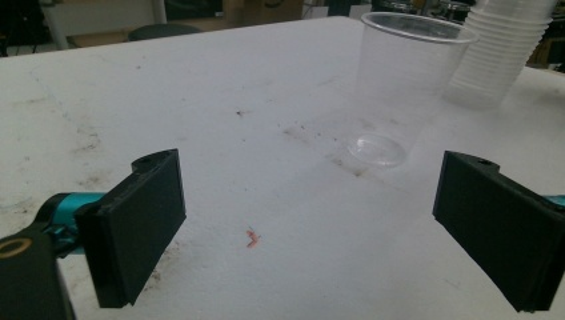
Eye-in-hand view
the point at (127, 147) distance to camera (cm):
21.3
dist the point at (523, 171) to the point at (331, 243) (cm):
18.6
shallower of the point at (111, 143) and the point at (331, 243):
point at (331, 243)
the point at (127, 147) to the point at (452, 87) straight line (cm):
33.6
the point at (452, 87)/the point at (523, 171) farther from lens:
point at (452, 87)
